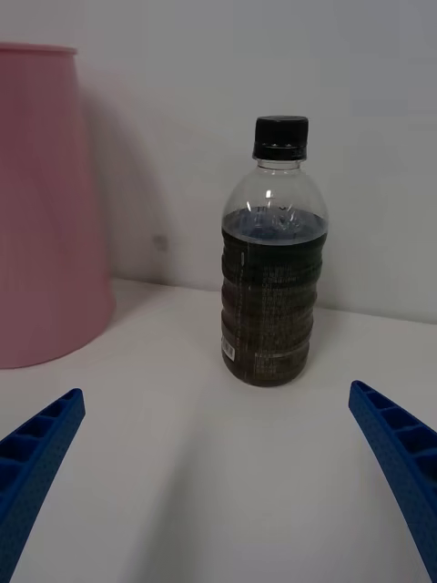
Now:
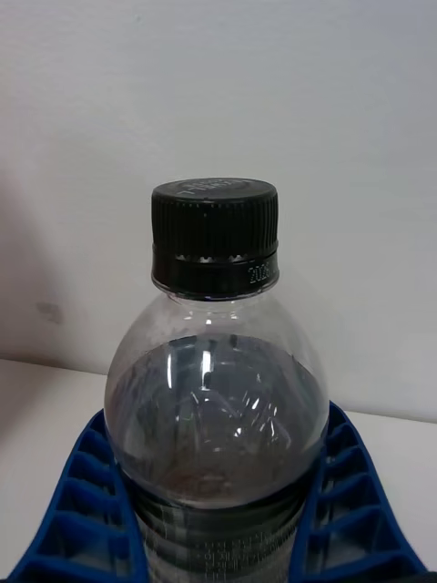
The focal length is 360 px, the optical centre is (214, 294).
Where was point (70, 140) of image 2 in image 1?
[183, 128]
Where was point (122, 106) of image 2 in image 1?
[211, 106]
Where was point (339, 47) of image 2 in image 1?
[324, 63]
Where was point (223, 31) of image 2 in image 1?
[263, 62]
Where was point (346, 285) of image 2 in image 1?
[348, 209]
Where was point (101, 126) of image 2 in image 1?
[200, 118]
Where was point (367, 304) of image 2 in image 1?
[365, 223]
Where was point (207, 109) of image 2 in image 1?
[256, 103]
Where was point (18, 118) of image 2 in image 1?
[157, 118]
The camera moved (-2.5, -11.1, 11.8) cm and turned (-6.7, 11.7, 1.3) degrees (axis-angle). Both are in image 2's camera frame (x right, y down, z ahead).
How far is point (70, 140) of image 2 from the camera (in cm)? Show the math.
Same point in image 1: (183, 128)
Lens distortion: small
With the camera's turn undone = (183, 128) rotated by (6.7, -11.7, -1.3) degrees = (97, 67)
Disparity in y = 67 - 140 = -73 px
Pixels from centre = 67 - 294 = -227 px
Depth = (focal length * move down - pixels from centre * move ahead) / disparity = (360 * (-11.1) - (-227) * 11.8) / (-73) = (-3996 - (-2678.6)) / (-73) = -1317.4 / (-73) = 18.0 cm
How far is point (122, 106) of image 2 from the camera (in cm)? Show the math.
Same point in image 1: (211, 106)
Lens distortion: small
With the camera's turn undone = (211, 106) rotated by (6.7, -11.7, -1.3) degrees = (128, 44)
Disparity in y = 44 - 106 = -62 px
Pixels from centre = 44 - 294 = -250 px
Depth = (focal length * move down - pixels from centre * move ahead) / disparity = (360 * (-11.1) - (-250) * 11.8) / (-62) = (-3996 - (-2950)) / (-62) = -1046 / (-62) = 16.9 cm
